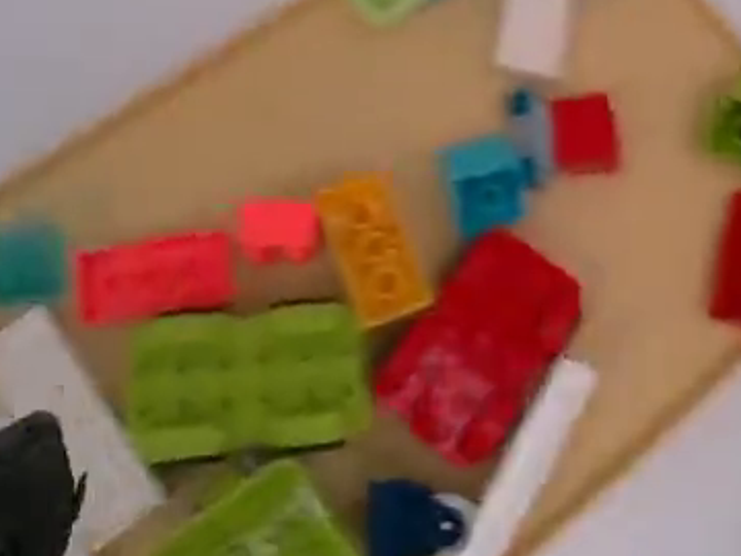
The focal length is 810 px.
Q1. Roughly how long would you say the orange block near (381, 268) is?
[1] 1 cm
[2] 3 cm
[3] 14 cm
[4] 7 cm
A1. 4

Q2. depth of the orange block near (381, 268)
[1] 35 cm
[2] 23 cm
A2. 1

Q3. Looking at the picture, what's the actual width of the orange block near (381, 268)?
[1] 1 cm
[2] 2 cm
[3] 3 cm
A3. 3

